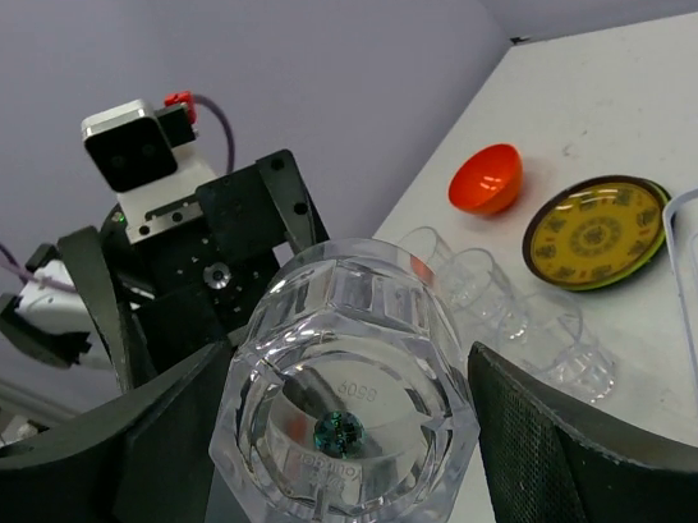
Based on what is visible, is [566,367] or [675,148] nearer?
[566,367]

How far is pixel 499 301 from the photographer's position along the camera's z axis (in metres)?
0.61

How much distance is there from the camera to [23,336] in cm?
50.8

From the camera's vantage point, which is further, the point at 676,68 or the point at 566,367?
the point at 676,68

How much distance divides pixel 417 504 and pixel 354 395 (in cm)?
3.1

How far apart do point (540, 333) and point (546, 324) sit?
12 millimetres

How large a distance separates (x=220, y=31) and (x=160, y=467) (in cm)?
81.7

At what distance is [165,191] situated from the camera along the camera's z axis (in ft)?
0.96

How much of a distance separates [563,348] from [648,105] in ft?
1.11

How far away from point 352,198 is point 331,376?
32.60 inches

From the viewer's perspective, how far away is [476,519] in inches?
18.63

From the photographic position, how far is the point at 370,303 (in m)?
0.14

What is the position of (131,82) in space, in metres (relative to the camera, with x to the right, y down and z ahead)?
(-0.322, -0.264, 0.741)

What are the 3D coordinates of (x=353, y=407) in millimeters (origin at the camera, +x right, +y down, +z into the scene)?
(1, 36, 124)

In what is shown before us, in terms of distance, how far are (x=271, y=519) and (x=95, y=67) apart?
0.77 m

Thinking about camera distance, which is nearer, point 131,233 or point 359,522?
point 359,522

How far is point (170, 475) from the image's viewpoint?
0.09 metres

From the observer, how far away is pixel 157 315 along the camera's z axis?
10.98 inches

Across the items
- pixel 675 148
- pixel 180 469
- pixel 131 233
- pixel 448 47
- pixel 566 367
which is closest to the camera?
pixel 180 469

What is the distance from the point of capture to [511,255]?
64.5 cm

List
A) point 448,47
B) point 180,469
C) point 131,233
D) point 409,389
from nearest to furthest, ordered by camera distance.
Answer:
point 180,469, point 409,389, point 131,233, point 448,47

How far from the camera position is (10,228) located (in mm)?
718

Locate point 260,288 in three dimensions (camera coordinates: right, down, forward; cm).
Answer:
(-5.3, 1.6, 30.1)
